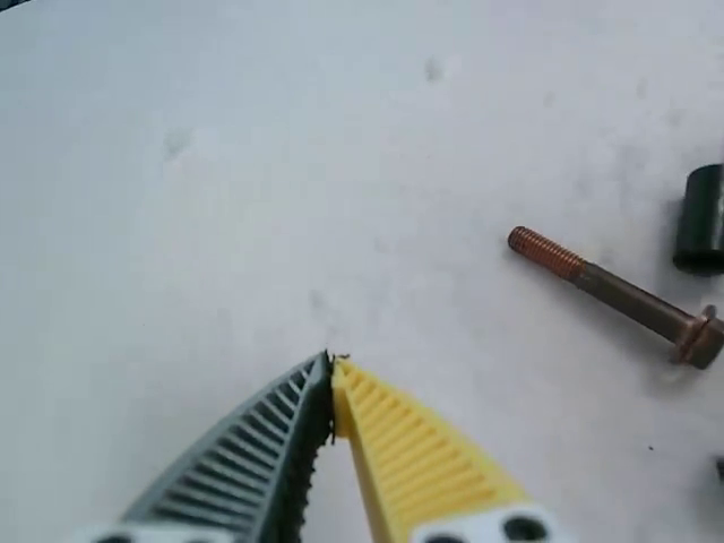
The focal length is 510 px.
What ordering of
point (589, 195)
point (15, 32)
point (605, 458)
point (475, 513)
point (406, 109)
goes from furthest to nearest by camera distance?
point (15, 32)
point (406, 109)
point (589, 195)
point (605, 458)
point (475, 513)

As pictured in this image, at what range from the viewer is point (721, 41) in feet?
0.72

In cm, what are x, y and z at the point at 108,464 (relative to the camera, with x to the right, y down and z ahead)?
(-11.4, 8.5, 22.8)

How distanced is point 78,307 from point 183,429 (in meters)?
0.11

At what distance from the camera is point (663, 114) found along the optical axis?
210 millimetres

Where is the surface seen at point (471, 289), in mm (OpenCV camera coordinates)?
(42, 6, 202)

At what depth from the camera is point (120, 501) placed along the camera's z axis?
0.714 ft

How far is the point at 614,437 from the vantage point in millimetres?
161

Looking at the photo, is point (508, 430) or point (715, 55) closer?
point (508, 430)

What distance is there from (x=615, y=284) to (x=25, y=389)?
0.936 feet

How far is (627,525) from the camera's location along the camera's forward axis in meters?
0.15

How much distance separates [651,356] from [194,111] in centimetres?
28.9

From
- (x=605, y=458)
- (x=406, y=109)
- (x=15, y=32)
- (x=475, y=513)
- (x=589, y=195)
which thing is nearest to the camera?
(x=475, y=513)

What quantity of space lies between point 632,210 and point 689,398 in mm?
73

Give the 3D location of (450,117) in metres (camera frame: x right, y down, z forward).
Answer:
(0.042, -0.077, 0.249)

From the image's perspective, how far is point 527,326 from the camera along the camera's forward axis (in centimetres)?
18.7

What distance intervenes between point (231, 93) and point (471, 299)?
0.705 feet

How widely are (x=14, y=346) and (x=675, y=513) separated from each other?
320 millimetres

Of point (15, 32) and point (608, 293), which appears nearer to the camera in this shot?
point (608, 293)

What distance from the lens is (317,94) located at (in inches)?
11.52

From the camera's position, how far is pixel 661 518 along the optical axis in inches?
5.78

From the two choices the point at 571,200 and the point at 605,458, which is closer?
the point at 605,458

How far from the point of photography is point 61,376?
26.3cm
